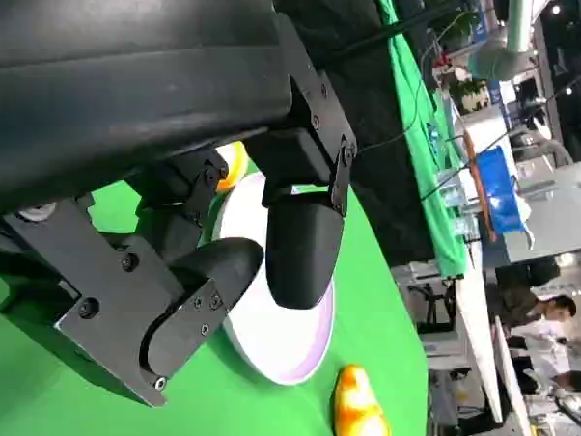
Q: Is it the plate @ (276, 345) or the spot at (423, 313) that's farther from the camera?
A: the spot at (423, 313)
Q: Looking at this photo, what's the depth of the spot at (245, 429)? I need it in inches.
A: 11.4 inches
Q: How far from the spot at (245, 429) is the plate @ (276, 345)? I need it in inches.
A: 3.0 inches
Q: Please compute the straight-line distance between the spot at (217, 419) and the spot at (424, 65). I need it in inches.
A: 45.9 inches
